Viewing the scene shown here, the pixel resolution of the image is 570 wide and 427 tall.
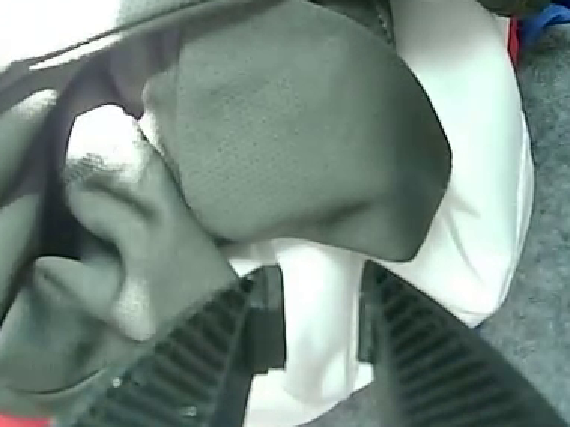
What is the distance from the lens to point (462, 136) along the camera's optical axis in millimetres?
178

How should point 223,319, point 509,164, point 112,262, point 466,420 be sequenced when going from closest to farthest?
point 466,420 < point 223,319 < point 112,262 < point 509,164

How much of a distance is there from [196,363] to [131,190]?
59 mm

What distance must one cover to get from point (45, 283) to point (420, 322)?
93mm

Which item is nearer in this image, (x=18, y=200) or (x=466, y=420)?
(x=466, y=420)

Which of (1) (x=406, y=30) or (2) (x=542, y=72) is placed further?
(2) (x=542, y=72)

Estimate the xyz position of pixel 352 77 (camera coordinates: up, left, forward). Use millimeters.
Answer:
(28, -14, 137)

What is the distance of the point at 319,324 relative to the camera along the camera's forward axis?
164mm

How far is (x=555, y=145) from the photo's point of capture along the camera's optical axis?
0.24 m

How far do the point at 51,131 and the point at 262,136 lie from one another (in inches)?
1.88

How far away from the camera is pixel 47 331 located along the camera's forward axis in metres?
0.16

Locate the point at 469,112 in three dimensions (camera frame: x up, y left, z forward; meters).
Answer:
(0.027, -0.050, 0.179)

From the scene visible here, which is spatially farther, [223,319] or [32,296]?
[32,296]

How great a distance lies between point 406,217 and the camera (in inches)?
5.48

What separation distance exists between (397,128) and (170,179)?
2.00 inches

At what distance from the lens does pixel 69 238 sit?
168 mm

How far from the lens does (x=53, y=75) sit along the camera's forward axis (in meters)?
0.14

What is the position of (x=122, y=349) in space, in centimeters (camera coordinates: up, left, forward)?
(-3.2, 3.9, 16.8)

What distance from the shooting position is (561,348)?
0.26 metres

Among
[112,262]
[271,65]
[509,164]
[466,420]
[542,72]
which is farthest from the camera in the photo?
[542,72]

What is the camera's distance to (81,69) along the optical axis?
0.481 feet

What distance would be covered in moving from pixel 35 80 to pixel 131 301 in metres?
0.05

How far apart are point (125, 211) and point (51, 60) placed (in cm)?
3.6
